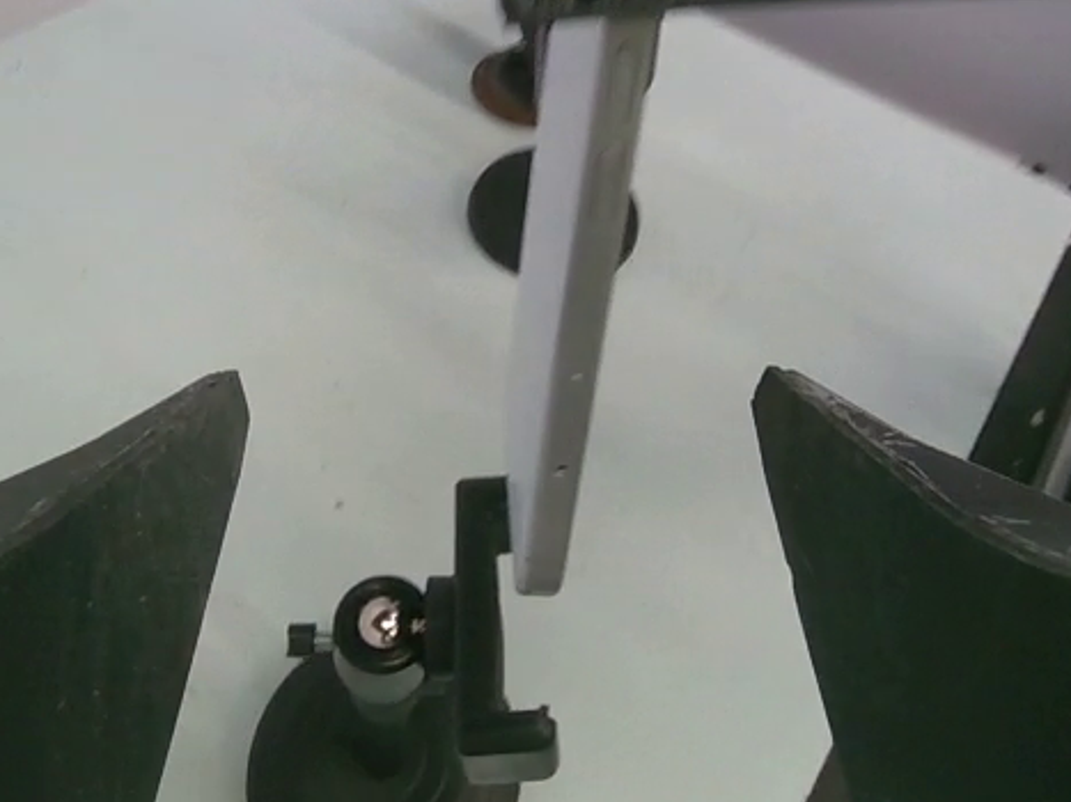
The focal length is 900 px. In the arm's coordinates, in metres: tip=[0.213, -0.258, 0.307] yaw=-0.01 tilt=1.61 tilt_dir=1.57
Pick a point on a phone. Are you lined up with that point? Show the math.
Phone: at (574, 310)
Where the gripper would land if lowered straight down: (470, 627)
Offset right in the picture ≈ 0.010 m
Offset up in the picture ≈ 0.001 m
Picture right, in the arm's axes = (cos(yaw), sin(yaw)) = (cos(-0.01), sin(-0.01)) = (1.000, -0.010)
Picture up, in the arm's axes = (-sin(yaw), cos(yaw)) = (0.010, 1.000)
Move = offset right · picture right + offset up · picture up = 0.010 · (1.000, -0.010) + 0.001 · (0.010, 1.000) = (0.010, 0.001) m
Goal = tip + move = (0.213, -0.258) + (0.010, 0.001) = (0.223, -0.257) m
Length of the move = √(0.010² + 0.001²) = 0.010 m
Lined up (within 0.02 m)? 0.010 < 0.02, so yes
